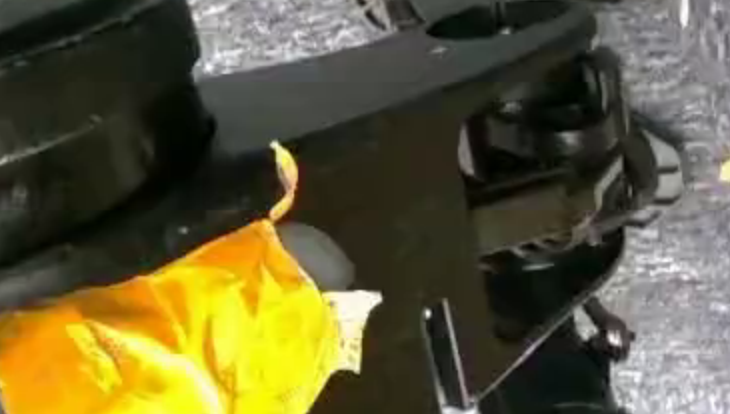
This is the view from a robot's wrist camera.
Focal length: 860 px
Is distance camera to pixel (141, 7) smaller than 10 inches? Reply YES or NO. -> YES
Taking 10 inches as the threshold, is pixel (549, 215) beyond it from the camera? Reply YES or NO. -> NO
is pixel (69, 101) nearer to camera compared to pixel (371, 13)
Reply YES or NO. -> YES
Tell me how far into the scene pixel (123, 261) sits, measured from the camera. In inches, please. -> 5.9 inches
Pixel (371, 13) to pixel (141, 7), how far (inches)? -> 18.3 inches
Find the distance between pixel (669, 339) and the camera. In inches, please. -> 25.8 inches
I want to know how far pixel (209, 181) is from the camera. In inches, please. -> 6.5 inches
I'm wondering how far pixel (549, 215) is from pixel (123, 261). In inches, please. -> 4.4 inches
